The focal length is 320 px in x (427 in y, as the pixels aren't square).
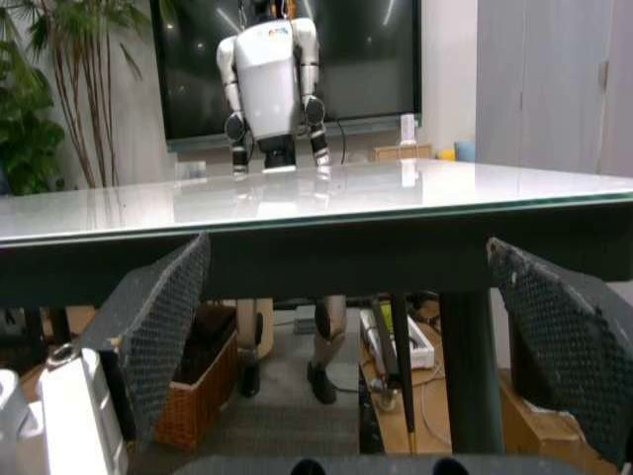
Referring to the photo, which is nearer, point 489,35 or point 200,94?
point 489,35

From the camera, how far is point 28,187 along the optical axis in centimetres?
233.9

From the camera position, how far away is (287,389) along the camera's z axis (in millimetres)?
1272

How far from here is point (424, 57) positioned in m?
2.35

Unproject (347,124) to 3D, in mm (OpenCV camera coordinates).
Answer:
(250, -622, 2331)

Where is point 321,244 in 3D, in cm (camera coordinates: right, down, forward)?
(0.6, 0.4, 21.8)

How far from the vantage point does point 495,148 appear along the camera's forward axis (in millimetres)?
1457

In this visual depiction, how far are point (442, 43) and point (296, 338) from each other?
75.68 inches

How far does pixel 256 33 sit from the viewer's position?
3.399 ft

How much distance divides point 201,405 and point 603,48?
1433 millimetres

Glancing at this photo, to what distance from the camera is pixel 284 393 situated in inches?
49.19

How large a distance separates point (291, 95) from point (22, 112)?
2.44 meters

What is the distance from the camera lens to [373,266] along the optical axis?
0.719 ft

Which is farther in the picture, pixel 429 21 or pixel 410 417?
pixel 429 21

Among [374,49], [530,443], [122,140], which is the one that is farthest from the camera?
[122,140]

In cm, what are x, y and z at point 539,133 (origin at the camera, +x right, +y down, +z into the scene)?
(81.7, -28.2, 113.8)

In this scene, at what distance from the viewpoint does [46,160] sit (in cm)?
248.4

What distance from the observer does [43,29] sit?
2.33m

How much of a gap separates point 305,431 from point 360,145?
1.77 meters

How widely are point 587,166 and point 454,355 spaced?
0.98 m

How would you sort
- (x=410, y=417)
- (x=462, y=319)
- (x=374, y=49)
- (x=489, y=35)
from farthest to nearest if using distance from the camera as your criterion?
1. (x=374, y=49)
2. (x=489, y=35)
3. (x=410, y=417)
4. (x=462, y=319)

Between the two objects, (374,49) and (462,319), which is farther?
(374,49)

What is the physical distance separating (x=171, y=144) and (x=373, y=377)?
6.711ft
